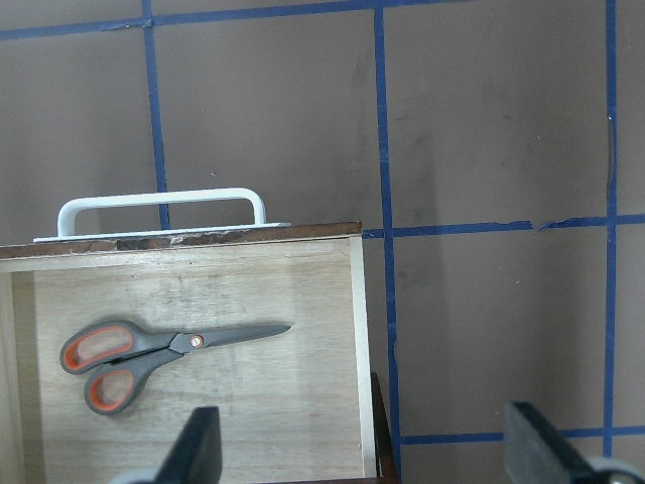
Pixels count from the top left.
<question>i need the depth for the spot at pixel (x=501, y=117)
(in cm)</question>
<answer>Somewhere near 48.9 centimetres.</answer>
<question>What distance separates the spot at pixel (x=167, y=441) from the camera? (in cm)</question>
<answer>Roughly 40.5 centimetres.</answer>
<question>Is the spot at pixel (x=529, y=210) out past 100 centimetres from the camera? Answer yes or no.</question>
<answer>no</answer>
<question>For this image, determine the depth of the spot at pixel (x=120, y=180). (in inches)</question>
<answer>I'd estimate 20.1 inches.</answer>
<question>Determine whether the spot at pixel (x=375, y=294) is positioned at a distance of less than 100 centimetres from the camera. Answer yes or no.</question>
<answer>yes</answer>
